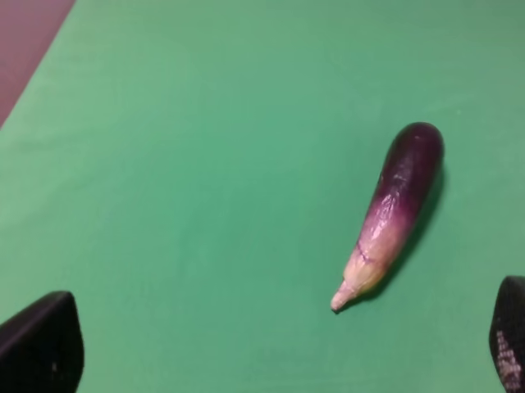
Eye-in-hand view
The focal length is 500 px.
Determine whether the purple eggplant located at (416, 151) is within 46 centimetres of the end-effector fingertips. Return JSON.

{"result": true}

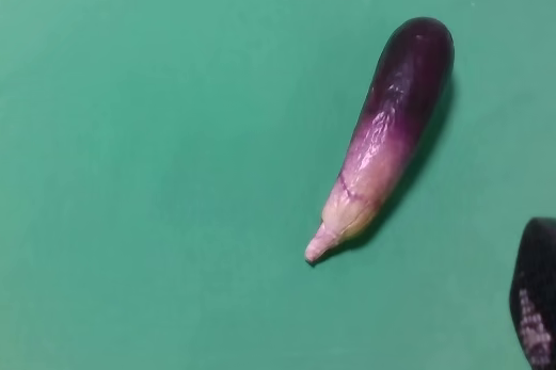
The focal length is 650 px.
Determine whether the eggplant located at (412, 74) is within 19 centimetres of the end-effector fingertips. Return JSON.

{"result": false}

